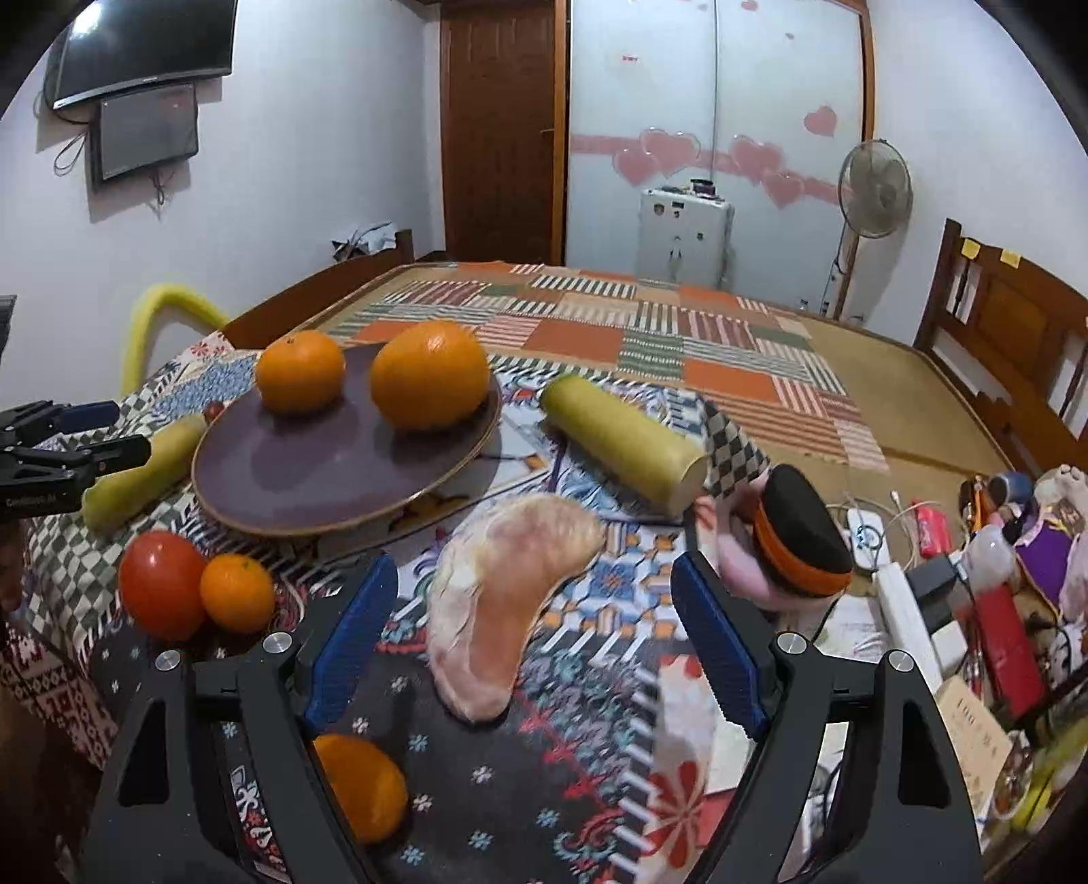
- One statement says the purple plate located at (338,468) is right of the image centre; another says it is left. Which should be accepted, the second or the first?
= the second
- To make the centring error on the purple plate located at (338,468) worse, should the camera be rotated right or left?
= right
